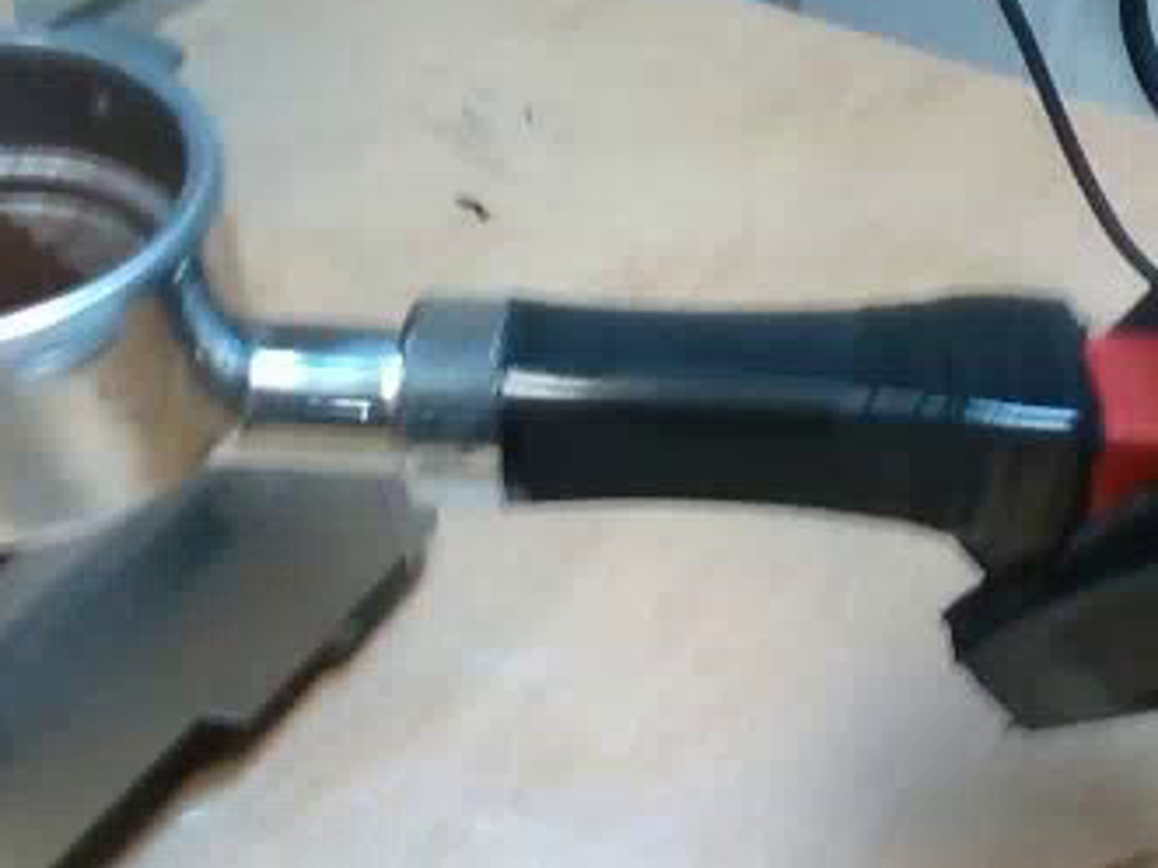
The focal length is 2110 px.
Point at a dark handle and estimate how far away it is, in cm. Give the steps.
Pixel: (942, 414)
Opposite edges: (502, 430), (1093, 430)
Span in the image = 1093 - 502 = 591 px
Physical span: about 6.9 cm
Depth = focal length * physical span / span in the image = 2110 * 6.9 / 591 = 24.6 cm
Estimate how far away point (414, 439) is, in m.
0.25
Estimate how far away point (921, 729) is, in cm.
44.5
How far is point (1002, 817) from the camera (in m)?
0.43
